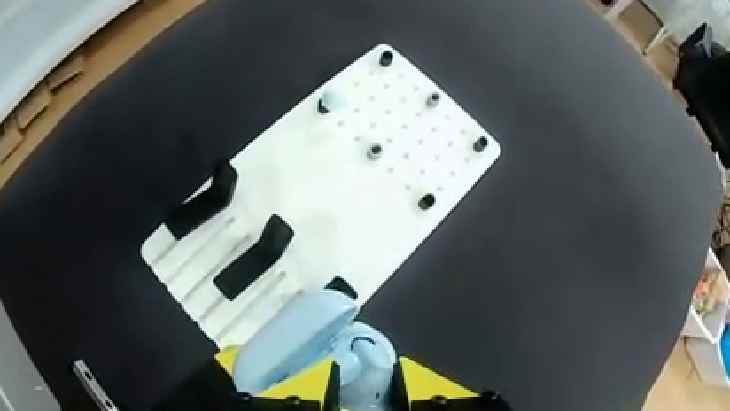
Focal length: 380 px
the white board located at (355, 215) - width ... 6.2 inches
